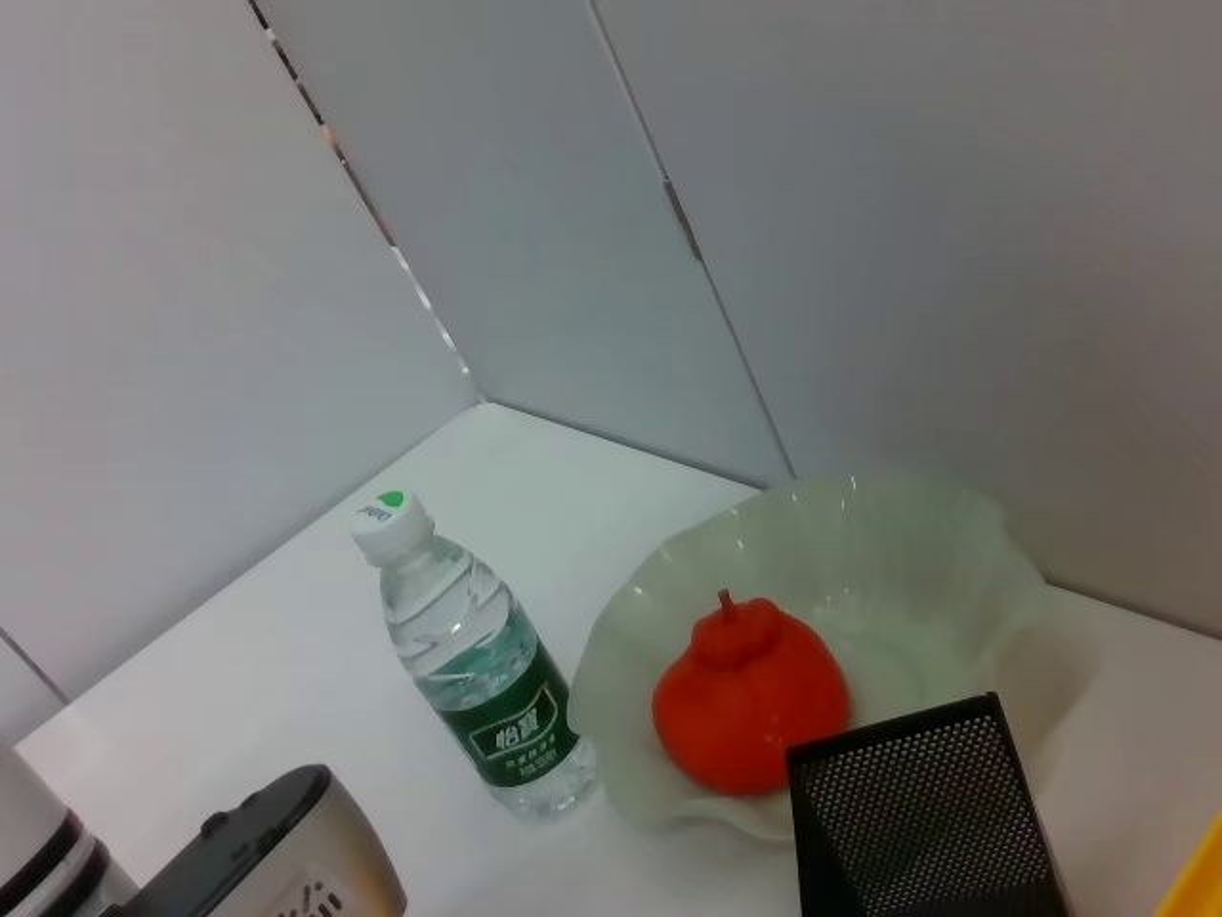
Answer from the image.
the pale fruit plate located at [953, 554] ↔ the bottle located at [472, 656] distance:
9 inches
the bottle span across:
2 inches
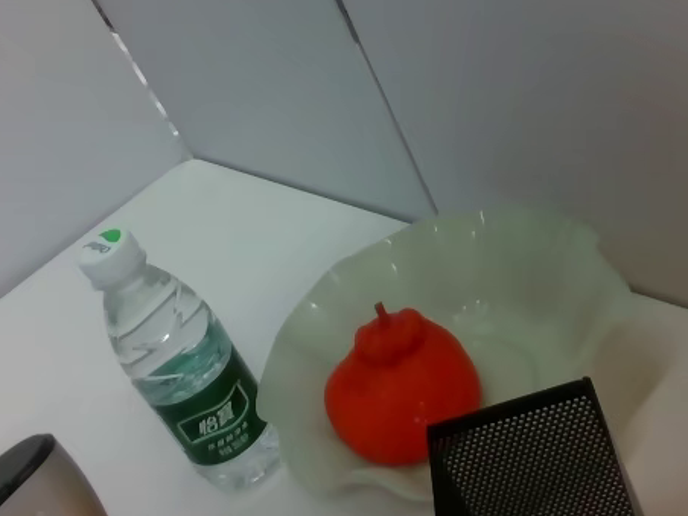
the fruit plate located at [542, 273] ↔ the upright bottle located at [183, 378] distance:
9 inches
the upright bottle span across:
2 inches
